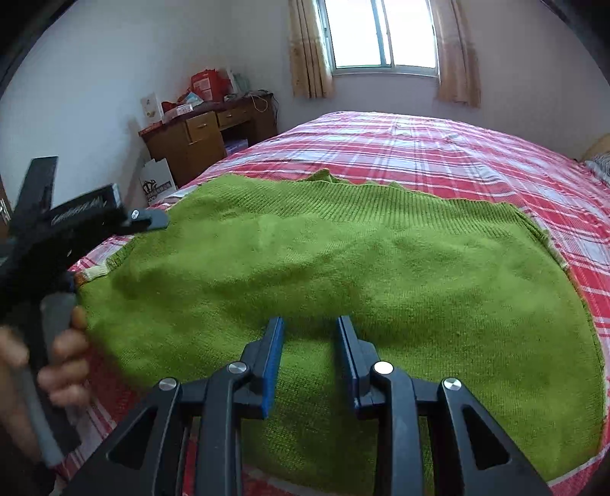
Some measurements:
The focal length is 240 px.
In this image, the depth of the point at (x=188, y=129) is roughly 1.200 m.
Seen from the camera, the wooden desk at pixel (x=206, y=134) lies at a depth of 1.338 m.
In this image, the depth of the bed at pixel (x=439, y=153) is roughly 0.382 m.
